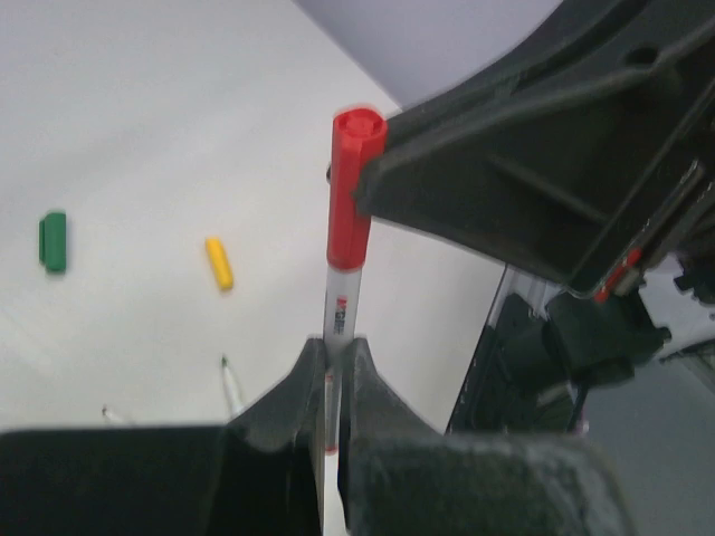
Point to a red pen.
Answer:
[337,307]

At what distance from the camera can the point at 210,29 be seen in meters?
0.462

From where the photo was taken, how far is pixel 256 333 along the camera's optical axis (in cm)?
33.1

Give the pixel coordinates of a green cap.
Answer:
(54, 241)

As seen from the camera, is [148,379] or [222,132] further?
[222,132]

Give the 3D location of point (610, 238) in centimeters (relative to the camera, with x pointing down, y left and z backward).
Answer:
(-1.0, -7.6, -13.2)

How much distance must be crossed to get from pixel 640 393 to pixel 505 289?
269 mm

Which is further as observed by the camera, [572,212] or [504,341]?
[504,341]

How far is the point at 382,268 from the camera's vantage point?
0.439 m

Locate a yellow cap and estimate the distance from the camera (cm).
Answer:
[218, 264], 33.1 cm

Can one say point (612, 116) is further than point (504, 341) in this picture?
No

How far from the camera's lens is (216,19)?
0.475 meters

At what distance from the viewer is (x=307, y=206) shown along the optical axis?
42.2cm

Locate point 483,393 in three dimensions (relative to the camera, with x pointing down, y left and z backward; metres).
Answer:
(0.118, -0.117, -0.422)

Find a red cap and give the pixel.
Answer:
(354,184)

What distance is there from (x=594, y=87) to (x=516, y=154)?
0.93 inches

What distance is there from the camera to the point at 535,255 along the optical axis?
135 millimetres

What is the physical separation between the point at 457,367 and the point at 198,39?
1.403ft

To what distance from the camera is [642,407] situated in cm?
58.6

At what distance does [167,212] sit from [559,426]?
43.1cm

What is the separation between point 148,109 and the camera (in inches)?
14.59
